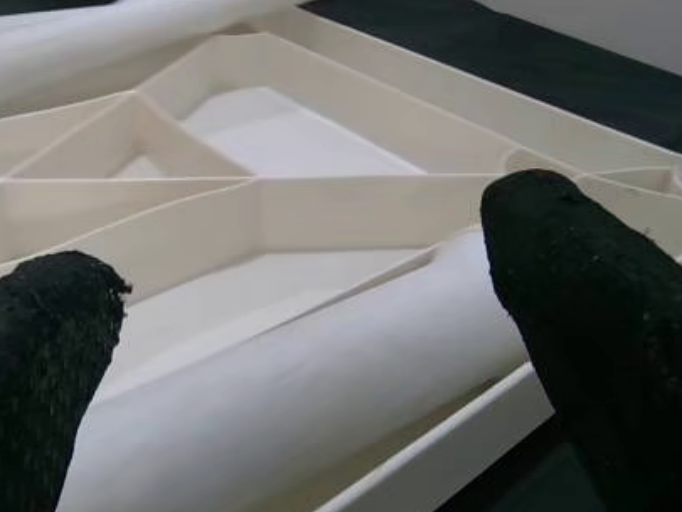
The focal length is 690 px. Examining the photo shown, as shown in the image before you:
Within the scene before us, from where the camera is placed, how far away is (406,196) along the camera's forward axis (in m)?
0.273

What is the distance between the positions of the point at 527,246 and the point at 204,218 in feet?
0.582

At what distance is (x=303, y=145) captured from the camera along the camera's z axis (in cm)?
35.9

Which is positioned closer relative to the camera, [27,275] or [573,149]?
[27,275]

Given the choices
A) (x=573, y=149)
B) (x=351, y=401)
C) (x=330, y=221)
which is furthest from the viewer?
(x=573, y=149)

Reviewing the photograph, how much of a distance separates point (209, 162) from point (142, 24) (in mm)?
119

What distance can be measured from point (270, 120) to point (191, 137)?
0.090 metres

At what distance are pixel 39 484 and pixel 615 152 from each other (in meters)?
0.292

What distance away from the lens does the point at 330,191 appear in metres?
0.267

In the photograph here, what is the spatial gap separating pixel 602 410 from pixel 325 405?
0.334 feet

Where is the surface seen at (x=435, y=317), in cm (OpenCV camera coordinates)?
(2.6, 1.7, 19.4)

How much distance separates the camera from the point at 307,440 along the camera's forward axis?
169 mm

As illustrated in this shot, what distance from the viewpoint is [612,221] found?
8.5cm

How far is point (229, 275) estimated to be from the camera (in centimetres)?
25.9

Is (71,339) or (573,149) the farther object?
(573,149)

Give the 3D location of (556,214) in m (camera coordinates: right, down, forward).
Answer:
(0.027, -0.005, 0.088)

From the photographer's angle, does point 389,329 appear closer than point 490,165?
Yes

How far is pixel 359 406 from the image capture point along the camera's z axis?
7.00 inches

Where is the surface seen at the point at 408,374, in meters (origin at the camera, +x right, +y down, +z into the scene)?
(0.017, 0.031, 0.186)

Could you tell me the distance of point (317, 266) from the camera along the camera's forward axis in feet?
0.883

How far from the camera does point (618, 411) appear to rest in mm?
74

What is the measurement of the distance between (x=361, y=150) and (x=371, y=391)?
202 millimetres

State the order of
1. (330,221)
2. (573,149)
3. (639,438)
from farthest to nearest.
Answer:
(573,149) > (330,221) > (639,438)
